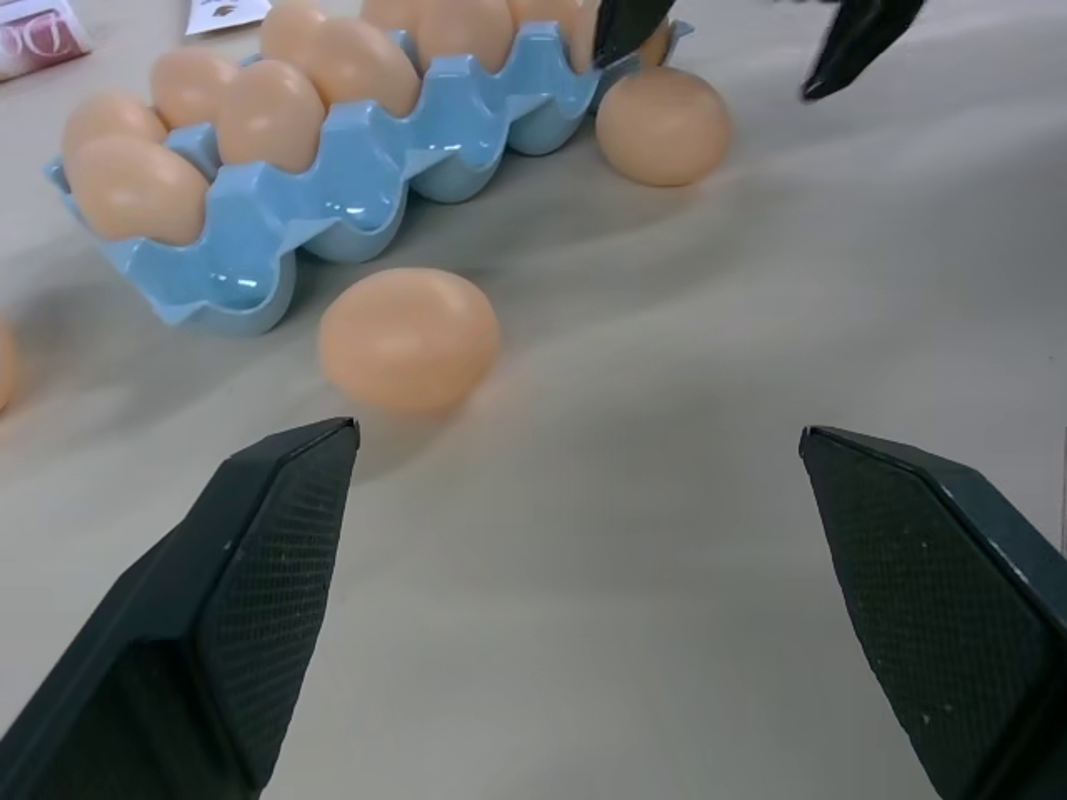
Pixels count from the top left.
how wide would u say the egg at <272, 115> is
3.4 cm
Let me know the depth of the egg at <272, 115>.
21.3 cm
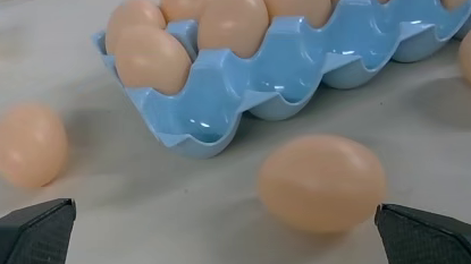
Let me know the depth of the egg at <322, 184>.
16.0 cm
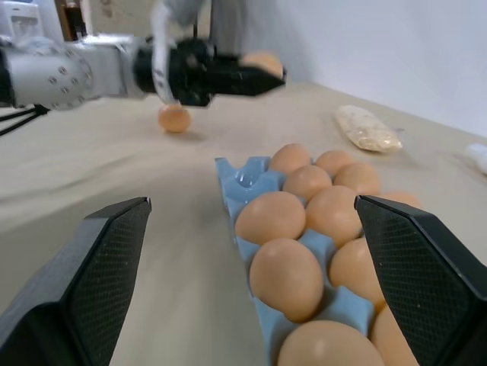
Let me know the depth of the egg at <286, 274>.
16.4 cm
